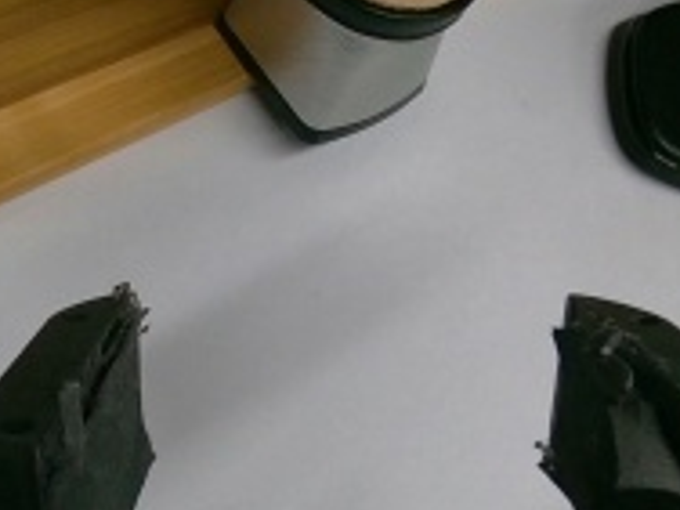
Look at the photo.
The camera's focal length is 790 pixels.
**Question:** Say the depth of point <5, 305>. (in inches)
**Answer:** 7.6 in

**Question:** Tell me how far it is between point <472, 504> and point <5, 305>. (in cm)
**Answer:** 13.6 cm

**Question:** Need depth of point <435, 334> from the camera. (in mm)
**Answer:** 234 mm

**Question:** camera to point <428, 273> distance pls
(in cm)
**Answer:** 24.2 cm

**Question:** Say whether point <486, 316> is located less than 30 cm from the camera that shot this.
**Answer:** yes

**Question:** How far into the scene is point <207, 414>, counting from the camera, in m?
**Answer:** 0.200 m

